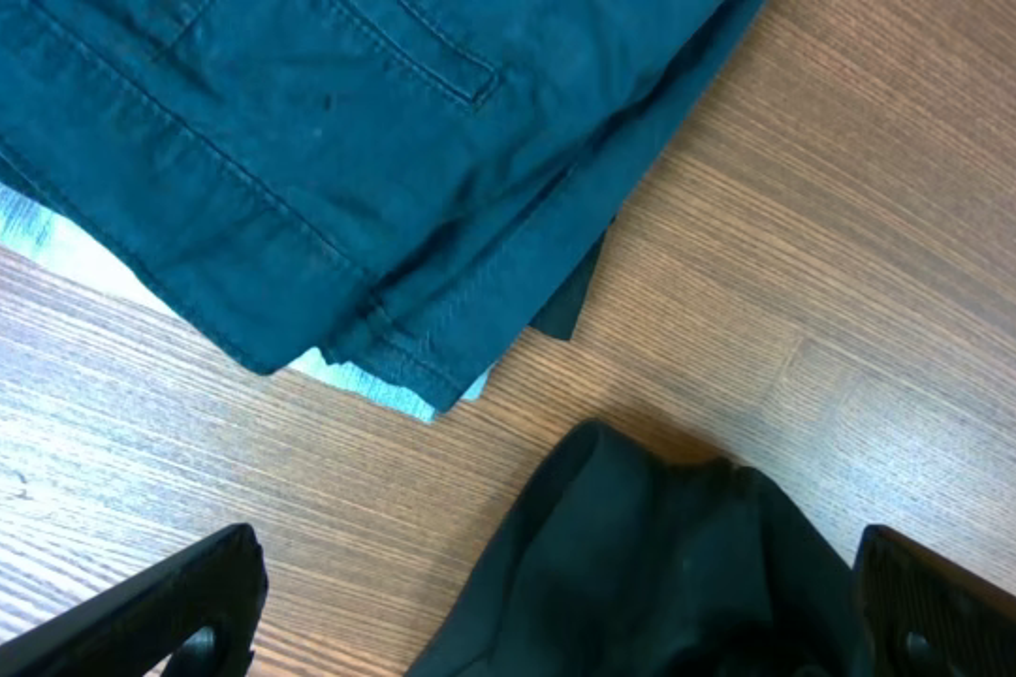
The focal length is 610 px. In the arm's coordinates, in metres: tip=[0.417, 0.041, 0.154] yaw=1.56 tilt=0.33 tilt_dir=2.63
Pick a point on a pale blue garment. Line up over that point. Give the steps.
Pale blue garment: pixel (29, 228)
Where the gripper would land: (497, 356)
Gap right in the picture ≈ -0.158 m
Gap up in the picture ≈ 0.051 m
Picture right, in the arm's axes = (cos(yaw), sin(yaw)) = (cos(1.56), sin(1.56)) = (0.011, 1.000)
Picture up, in the arm's axes = (-sin(yaw), cos(yaw)) = (-1.000, 0.011)
Move = gap right × picture right + gap up × picture up = -0.158 × (0.011, 1.000) + 0.051 × (-1.000, 0.011) = (-0.053, -0.157) m
New position = tip + move = (0.417, 0.041) + (-0.053, -0.157) = (0.364, -0.116) m
Distance to move = √((-0.053)² + (-0.157)²) = 0.166 m
Lined up to begin with (within 0.02 m)? 0.166 ≥ 0.02, so no
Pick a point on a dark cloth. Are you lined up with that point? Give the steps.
Dark cloth: pixel (350, 166)
Where the gripper would land: (497, 356)
Gap right in the picture ≈ -0.043 m
Gap up in the picture ≈ 0.068 m
Picture right, in the arm's axes = (cos(yaw), sin(yaw)) = (cos(1.56), sin(1.56)) = (0.011, 1.000)
Picture up, in the arm's axes = (-sin(yaw), cos(yaw)) = (-1.000, 0.011)
Move = gap right × picture right + gap up × picture up = -0.043 × (0.011, 1.000) + 0.068 × (-1.000, 0.011) = (-0.068, -0.042) m
New position = tip + move = (0.417, 0.041) + (-0.068, -0.042) = (0.349, -0.001) m
Distance to move = √((-0.068)² + (-0.042)²) = 0.080 m
Lined up (within 0.02 m)? 0.080 ≥ 0.02, so no
